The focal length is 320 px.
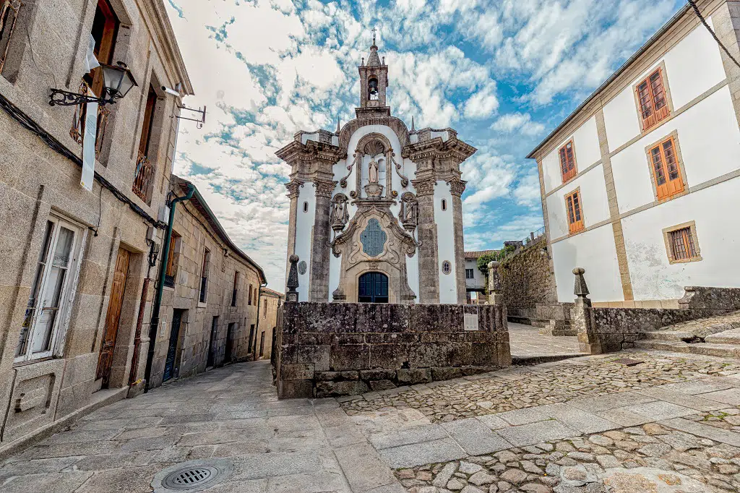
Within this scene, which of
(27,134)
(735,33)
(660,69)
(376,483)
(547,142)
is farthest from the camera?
(547,142)

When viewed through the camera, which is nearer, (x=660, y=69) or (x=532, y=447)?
(x=532, y=447)

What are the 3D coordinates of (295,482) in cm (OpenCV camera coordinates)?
(-59, 189, 256)

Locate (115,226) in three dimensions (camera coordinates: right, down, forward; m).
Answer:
(-3.85, -0.30, 4.83)

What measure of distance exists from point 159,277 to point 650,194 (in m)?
16.0

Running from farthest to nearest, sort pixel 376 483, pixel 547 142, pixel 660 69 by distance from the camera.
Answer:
1. pixel 547 142
2. pixel 660 69
3. pixel 376 483

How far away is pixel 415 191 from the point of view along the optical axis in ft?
48.0

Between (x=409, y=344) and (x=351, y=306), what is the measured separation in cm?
123

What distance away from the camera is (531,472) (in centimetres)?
256

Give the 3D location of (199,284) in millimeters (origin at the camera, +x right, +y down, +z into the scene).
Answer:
(-4711, 1046, 8812)

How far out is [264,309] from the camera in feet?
69.6

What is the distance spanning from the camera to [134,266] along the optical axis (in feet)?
18.8

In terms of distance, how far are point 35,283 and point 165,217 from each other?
10.6 feet

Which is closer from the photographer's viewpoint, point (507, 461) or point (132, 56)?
point (507, 461)

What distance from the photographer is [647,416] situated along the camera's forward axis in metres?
3.31

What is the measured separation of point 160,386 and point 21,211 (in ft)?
15.9

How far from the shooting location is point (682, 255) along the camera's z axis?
10805 mm

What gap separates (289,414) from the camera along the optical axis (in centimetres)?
440

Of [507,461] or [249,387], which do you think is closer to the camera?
[507,461]

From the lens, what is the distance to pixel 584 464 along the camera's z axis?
2.59 metres

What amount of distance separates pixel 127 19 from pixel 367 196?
10.2 meters

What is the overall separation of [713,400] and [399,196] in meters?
11.9

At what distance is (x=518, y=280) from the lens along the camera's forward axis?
2080cm
